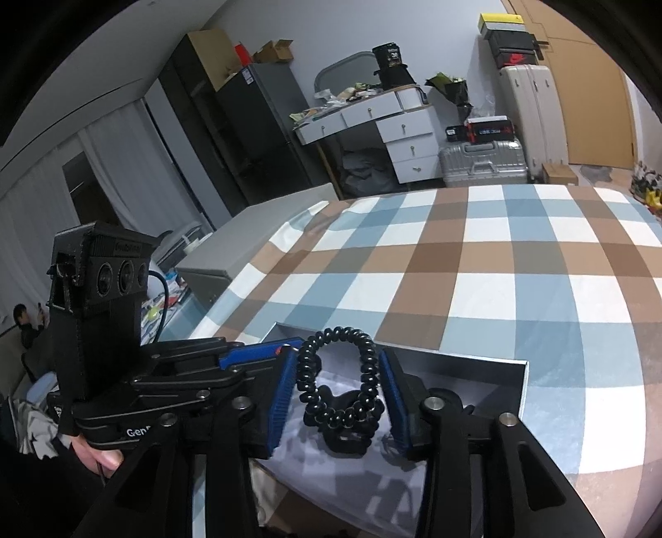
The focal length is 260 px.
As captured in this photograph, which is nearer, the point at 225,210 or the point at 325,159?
the point at 325,159

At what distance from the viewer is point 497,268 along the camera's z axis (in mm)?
232

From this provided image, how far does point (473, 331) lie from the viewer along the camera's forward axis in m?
0.192

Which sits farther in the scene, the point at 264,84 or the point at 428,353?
the point at 264,84

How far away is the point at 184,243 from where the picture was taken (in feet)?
4.854

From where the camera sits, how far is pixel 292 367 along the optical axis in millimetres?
107

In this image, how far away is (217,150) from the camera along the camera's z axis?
211.6cm

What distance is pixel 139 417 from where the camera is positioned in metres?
0.076

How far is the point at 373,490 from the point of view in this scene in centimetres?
12.5

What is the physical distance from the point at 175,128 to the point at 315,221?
9.560 ft

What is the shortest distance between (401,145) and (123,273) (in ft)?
5.421

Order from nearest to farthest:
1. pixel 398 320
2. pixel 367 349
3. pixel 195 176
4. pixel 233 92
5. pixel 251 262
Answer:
pixel 367 349 < pixel 398 320 < pixel 251 262 < pixel 233 92 < pixel 195 176

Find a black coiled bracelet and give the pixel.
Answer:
(336,383)

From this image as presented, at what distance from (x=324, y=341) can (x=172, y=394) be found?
0.282 ft

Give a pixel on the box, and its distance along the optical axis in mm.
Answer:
(487, 372), 113 mm

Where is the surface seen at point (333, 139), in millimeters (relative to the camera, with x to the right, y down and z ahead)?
(-39, -1292, 1964)

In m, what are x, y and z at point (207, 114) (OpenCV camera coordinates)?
(-1.274, -1.699, 1.827)

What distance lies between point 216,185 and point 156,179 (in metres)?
0.977

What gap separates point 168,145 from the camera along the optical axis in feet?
7.403
